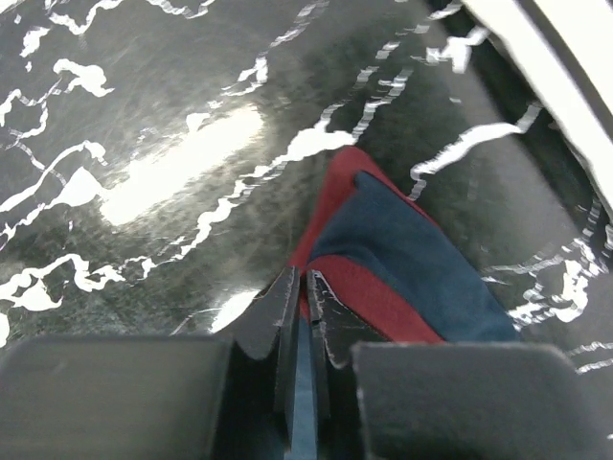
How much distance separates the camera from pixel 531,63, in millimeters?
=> 139 millimeters
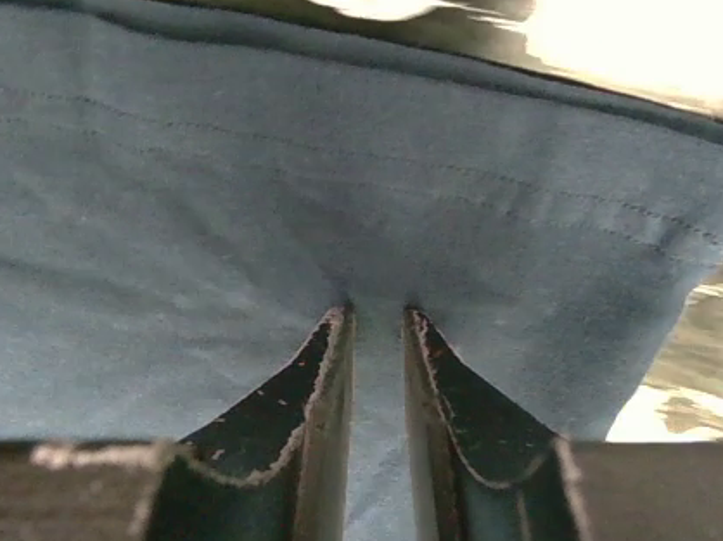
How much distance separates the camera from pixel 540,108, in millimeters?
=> 121 millimeters
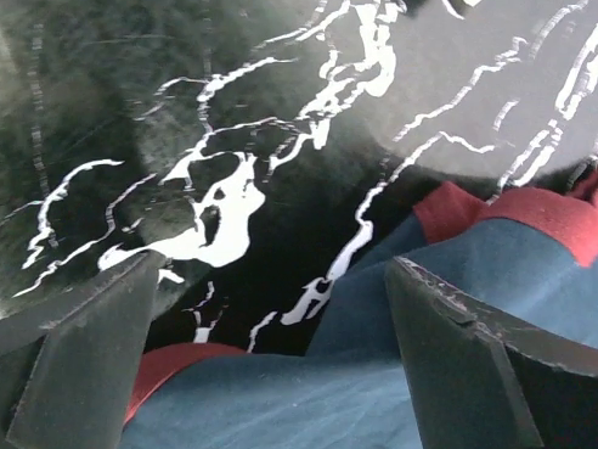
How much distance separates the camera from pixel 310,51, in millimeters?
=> 153 millimeters
